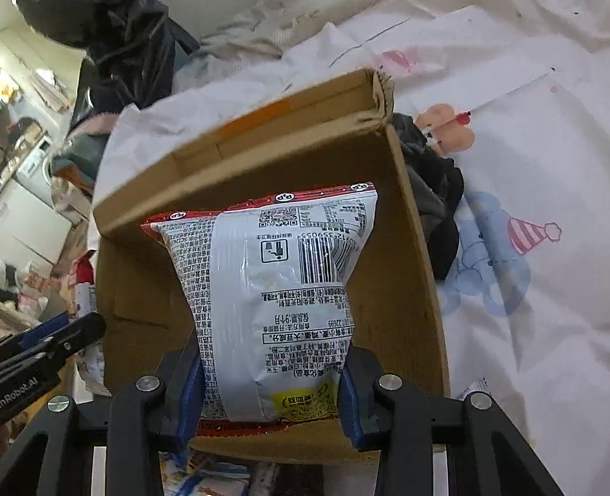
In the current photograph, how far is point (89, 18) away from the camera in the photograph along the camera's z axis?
0.62m

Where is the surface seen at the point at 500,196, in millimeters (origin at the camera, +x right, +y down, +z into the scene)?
(184, -46, 246)

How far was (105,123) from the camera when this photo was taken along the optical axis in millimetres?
505

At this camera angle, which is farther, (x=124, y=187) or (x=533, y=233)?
(x=124, y=187)

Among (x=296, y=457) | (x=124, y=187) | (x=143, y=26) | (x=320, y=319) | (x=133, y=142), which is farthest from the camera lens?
(x=143, y=26)

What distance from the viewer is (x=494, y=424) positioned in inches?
2.37

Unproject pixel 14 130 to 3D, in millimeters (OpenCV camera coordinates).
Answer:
(-2624, -1100, 1765)

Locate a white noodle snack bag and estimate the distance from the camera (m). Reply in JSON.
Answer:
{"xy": [272, 292], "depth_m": 0.093}

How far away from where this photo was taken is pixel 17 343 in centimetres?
14.4

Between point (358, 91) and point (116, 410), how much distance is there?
35.3cm

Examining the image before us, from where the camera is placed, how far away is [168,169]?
385 millimetres

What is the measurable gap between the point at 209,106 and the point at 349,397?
2.263 feet

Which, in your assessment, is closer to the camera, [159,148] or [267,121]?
[267,121]

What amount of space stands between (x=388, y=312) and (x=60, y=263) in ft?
8.72

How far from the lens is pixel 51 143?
207.1 cm

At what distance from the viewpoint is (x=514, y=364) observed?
6.98 inches

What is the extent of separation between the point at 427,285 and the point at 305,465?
162 mm

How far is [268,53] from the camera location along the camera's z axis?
2.381 ft
